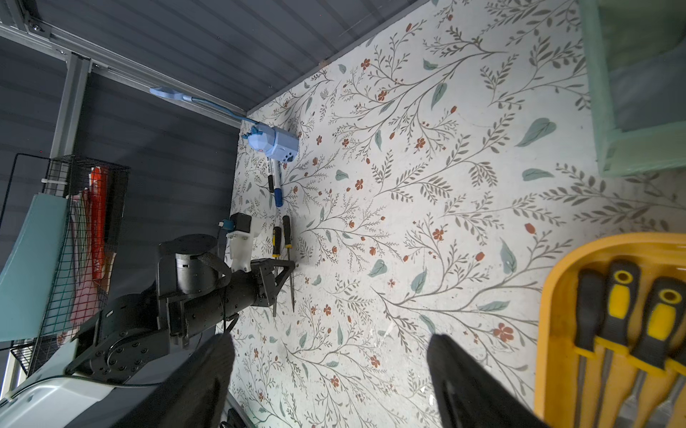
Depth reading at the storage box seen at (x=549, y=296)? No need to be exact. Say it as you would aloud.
seventeen centimetres
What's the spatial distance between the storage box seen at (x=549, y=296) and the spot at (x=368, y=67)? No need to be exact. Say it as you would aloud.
thirty-eight centimetres
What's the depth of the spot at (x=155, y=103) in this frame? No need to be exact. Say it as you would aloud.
sixty-four centimetres
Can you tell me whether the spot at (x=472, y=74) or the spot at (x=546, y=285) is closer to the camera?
the spot at (x=546, y=285)
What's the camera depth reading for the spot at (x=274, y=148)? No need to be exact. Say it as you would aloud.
fifty centimetres
